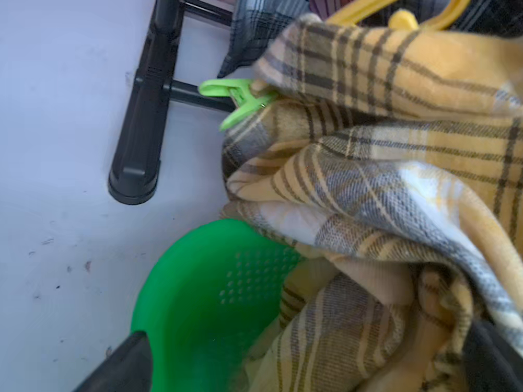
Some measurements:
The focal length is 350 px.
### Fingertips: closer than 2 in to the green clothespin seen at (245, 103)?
no

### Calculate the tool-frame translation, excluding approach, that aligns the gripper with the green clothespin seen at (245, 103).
1.0 in left and 1.1 in up

